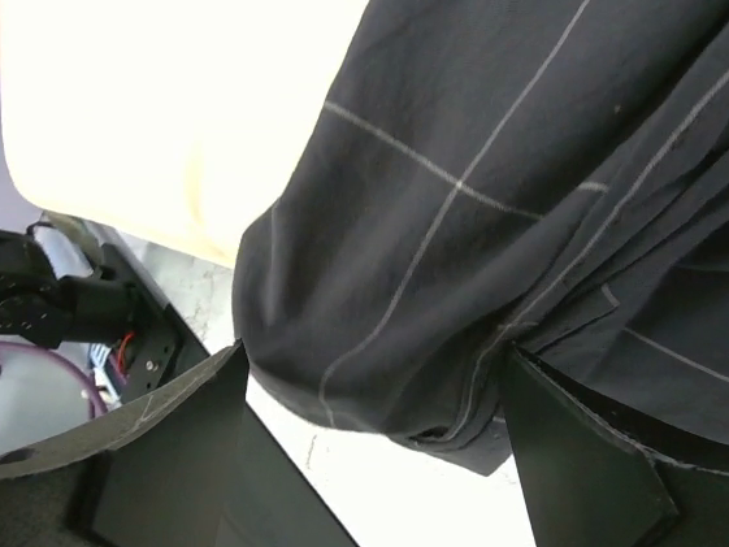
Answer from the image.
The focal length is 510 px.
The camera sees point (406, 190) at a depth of 13.2 centimetres.
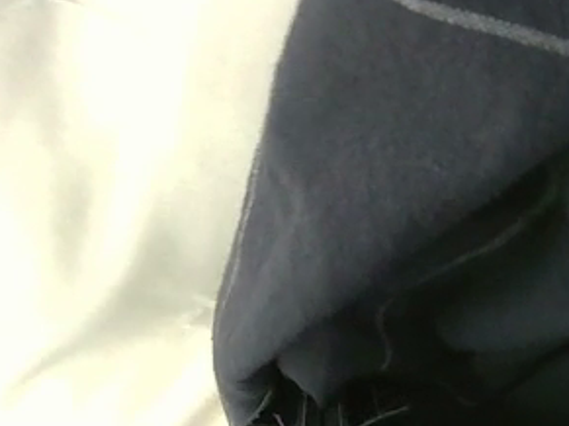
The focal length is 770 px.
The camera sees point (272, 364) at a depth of 11.5 centimetres.
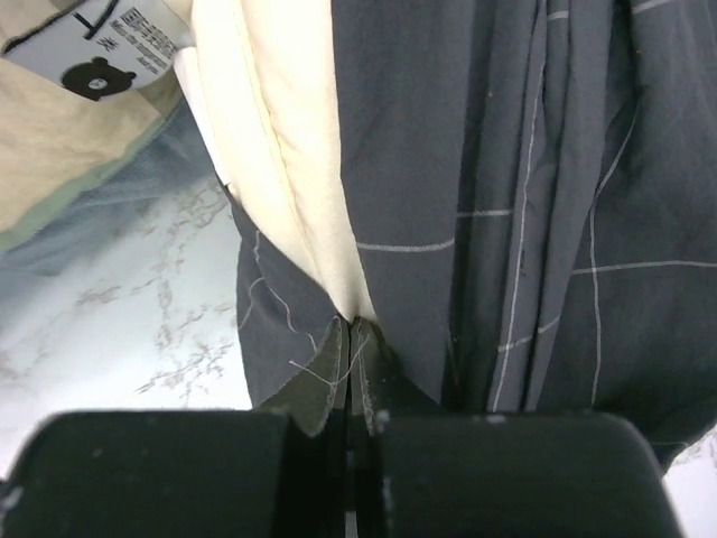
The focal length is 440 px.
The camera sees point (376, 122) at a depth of 11.8 centimetres.
